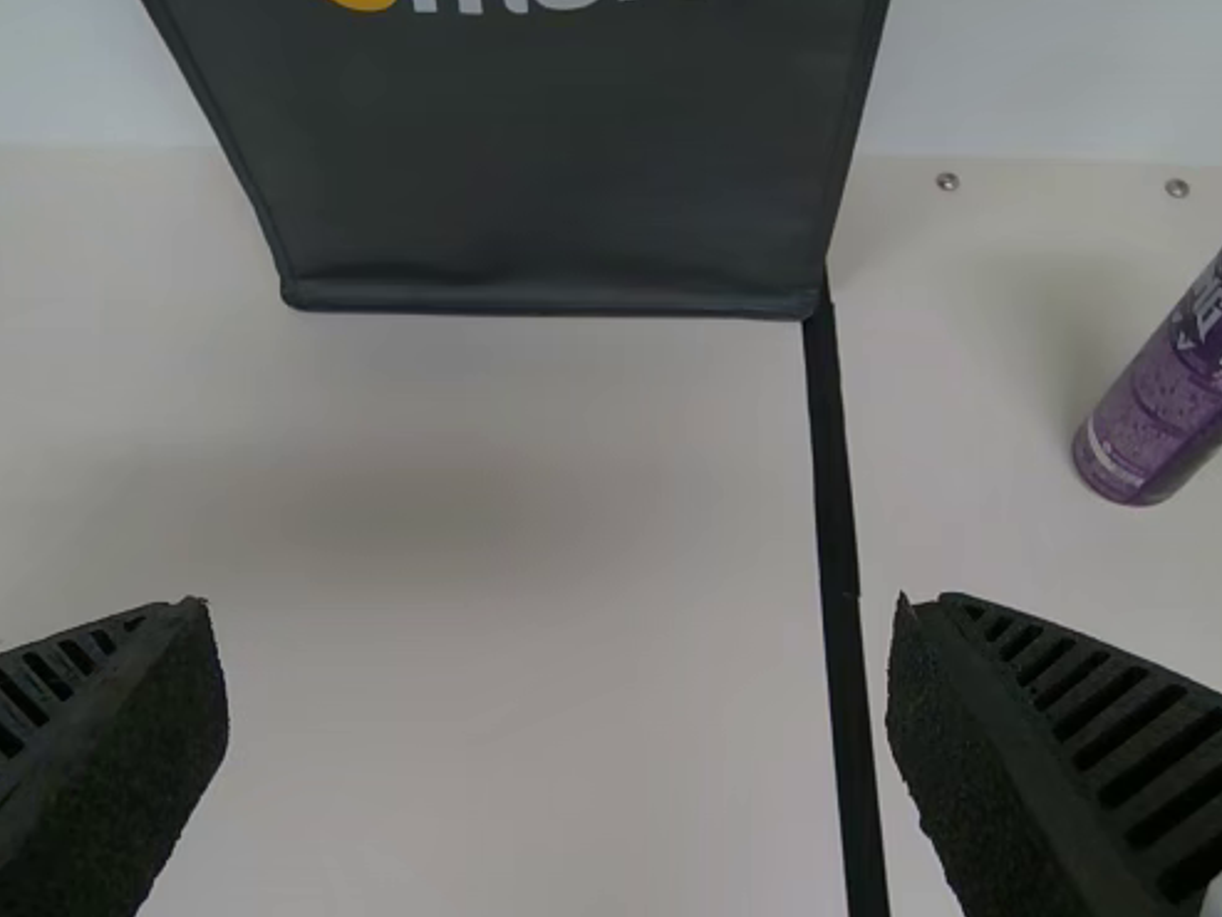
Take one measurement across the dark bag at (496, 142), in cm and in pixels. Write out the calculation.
True size ≈ 29.1 cm
Edges: (224, 142), (853, 142)
Size in pixels = 853 - 224 = 629 px
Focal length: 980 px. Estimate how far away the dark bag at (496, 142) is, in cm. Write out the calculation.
Depth = focal length × true size / size in pixels = 980 × 29.1 / 629 = 45.3 cm
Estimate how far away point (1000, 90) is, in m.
0.56
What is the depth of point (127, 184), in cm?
57.9
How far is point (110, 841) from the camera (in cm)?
8.8
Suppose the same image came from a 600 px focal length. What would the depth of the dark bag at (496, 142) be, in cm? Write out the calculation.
Depth = focal length × true size / size in pixels = 600 × 29.1 / 629 = 27.8 cm
